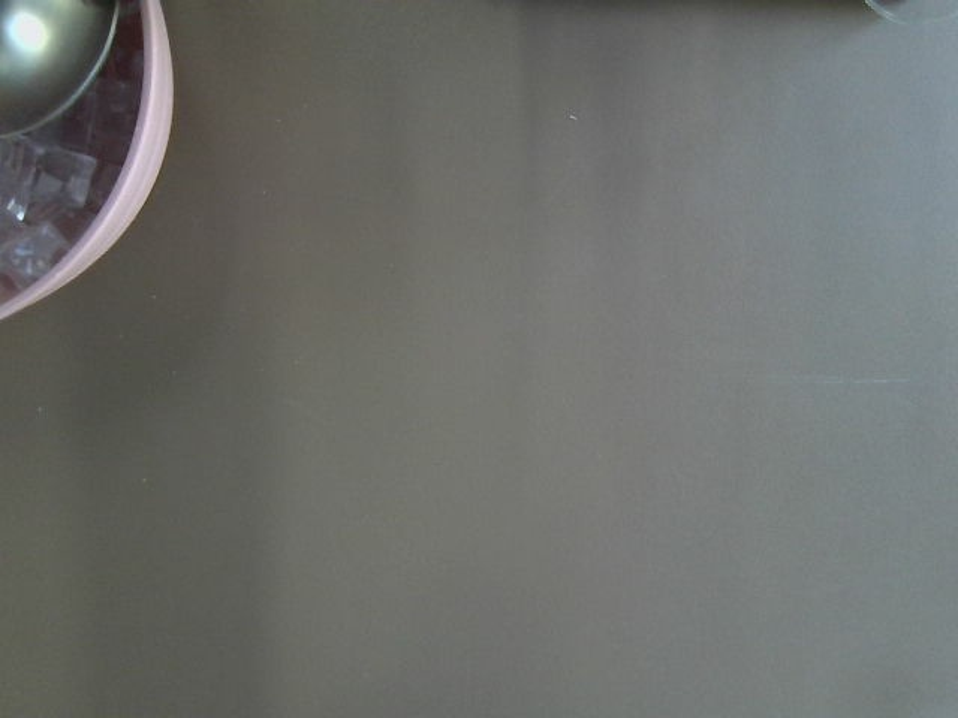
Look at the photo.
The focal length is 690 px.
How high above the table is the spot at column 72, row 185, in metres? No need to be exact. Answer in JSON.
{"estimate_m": 0.06}
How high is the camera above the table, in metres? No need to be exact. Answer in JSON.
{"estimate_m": 0.33}
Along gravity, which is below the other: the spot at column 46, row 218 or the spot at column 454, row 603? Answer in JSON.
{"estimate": "spot at column 454, row 603"}
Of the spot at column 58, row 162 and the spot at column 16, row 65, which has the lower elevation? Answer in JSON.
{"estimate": "spot at column 58, row 162"}
